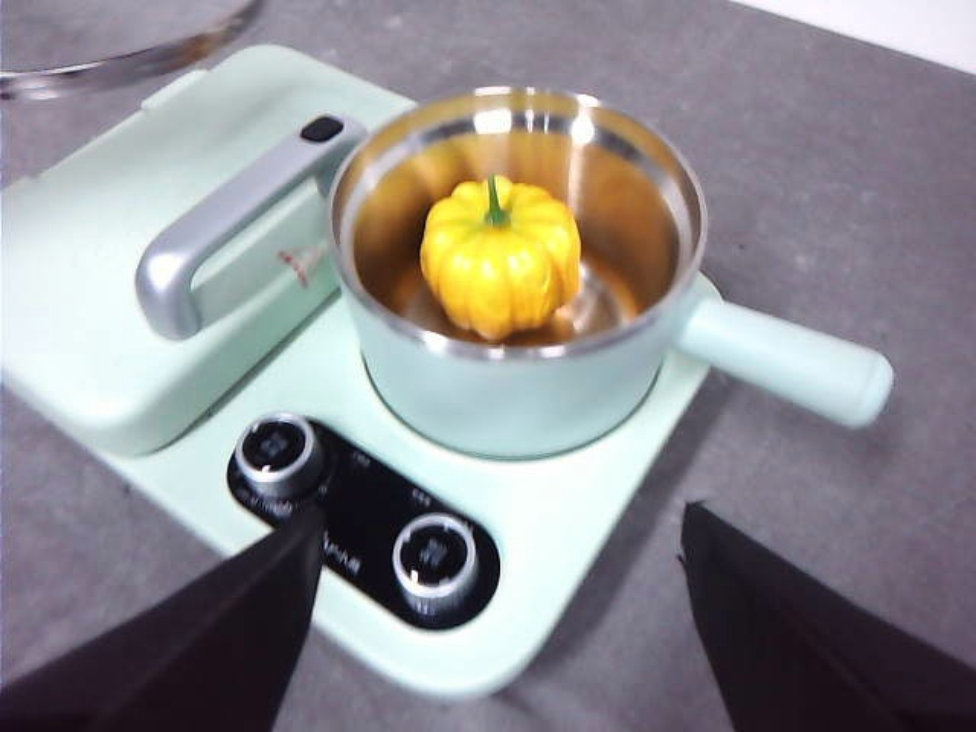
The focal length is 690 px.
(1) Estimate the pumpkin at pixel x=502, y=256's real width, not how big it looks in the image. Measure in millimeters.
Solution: 78 millimeters
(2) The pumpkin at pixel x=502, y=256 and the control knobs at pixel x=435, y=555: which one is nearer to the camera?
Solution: The control knobs
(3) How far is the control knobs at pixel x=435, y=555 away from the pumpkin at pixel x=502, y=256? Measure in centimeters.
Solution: 13.6 centimeters
